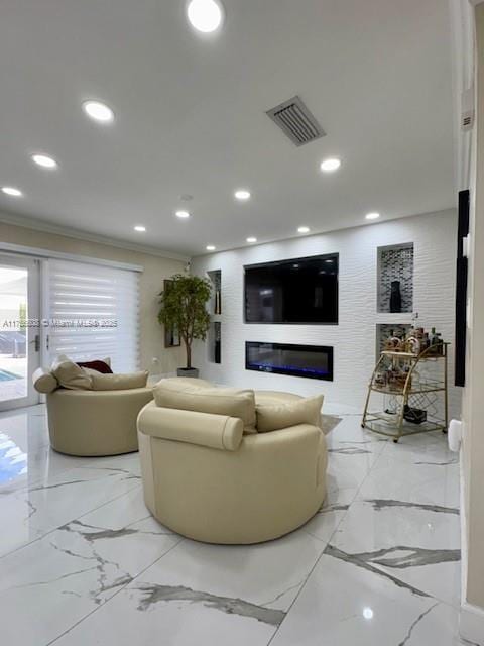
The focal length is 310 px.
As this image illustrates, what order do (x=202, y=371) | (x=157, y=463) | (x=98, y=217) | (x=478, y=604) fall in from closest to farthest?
(x=478, y=604), (x=157, y=463), (x=98, y=217), (x=202, y=371)

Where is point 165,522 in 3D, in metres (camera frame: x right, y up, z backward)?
(-0.44, -1.15, -1.80)

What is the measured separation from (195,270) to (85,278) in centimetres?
213

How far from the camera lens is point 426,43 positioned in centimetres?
149

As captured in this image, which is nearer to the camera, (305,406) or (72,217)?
(305,406)

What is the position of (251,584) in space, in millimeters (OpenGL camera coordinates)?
(44, -1198, -1433)

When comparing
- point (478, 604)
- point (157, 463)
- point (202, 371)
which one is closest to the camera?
point (478, 604)

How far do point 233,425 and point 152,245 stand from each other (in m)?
4.59

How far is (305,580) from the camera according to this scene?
1.46 metres

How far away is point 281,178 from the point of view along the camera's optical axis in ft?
9.39

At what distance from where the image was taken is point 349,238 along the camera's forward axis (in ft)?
14.5

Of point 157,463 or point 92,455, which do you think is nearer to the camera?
point 157,463

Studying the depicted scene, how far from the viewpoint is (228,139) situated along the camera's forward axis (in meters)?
2.26

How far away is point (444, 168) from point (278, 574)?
10.5 ft

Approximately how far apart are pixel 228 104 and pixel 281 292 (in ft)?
11.2

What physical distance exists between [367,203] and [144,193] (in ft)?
7.89

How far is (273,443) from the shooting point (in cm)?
165

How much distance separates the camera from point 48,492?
2.21 meters

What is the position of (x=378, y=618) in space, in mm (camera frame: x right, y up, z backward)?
(561, -1210, -1284)

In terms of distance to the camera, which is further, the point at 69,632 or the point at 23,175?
the point at 23,175

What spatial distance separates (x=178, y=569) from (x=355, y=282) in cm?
384

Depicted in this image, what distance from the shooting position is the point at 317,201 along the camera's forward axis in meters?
3.42

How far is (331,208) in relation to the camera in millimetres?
3631
